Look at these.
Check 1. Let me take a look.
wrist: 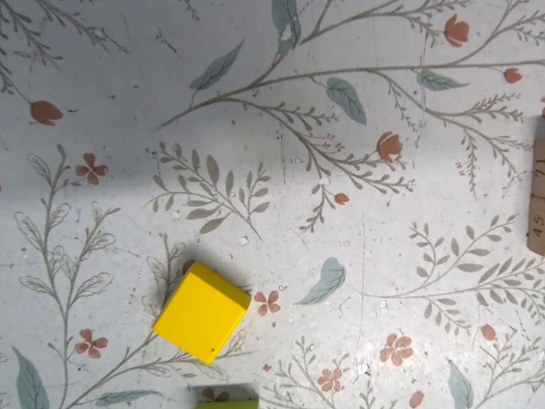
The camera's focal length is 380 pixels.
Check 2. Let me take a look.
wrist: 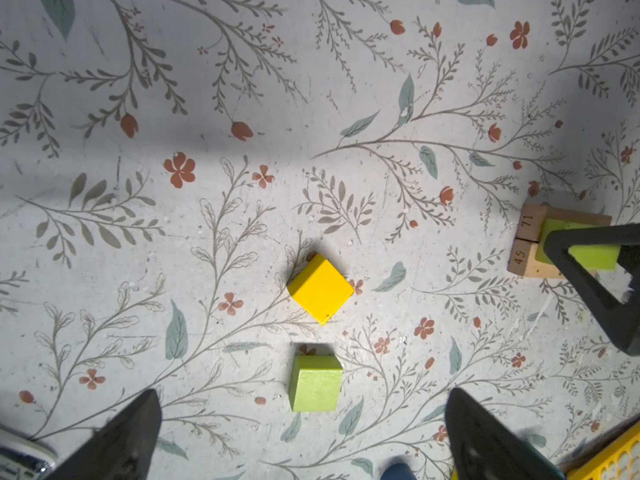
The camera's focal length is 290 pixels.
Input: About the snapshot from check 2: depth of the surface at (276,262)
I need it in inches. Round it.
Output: approx. 7 inches
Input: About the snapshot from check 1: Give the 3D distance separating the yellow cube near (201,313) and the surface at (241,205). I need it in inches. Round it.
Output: approx. 2 inches
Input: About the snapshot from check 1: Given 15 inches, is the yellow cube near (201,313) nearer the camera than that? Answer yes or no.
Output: yes
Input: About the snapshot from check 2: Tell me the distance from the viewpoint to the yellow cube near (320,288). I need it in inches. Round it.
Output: approx. 7 inches
